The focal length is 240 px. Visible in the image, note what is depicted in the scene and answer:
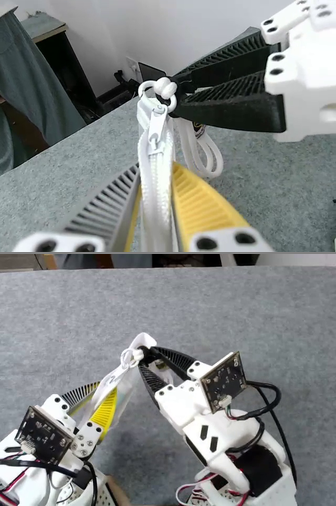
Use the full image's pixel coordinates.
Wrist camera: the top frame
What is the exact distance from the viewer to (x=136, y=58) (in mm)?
1556

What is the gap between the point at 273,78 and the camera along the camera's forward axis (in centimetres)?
12.6

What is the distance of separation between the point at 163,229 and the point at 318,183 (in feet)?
1.169

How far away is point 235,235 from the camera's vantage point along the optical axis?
0.249 ft

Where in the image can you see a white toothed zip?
(155, 183)

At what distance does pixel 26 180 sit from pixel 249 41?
0.510 m

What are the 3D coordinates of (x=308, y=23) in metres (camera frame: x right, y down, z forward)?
(0.085, -0.059, 0.140)

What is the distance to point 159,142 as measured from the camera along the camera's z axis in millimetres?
130

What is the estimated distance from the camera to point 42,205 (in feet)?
1.450

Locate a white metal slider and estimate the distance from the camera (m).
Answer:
(157, 122), 0.138 m

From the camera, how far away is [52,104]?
91.0cm

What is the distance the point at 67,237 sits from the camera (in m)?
0.073

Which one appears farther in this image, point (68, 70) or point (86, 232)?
point (68, 70)

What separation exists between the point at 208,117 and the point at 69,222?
0.104 m

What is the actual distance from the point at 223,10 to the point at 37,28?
1.187 meters

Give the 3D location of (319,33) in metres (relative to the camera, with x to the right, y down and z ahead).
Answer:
(0.085, -0.049, 0.130)

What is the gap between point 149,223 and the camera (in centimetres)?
10.7

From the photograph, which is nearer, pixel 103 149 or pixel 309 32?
pixel 309 32

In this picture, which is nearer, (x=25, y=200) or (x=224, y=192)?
(x=224, y=192)
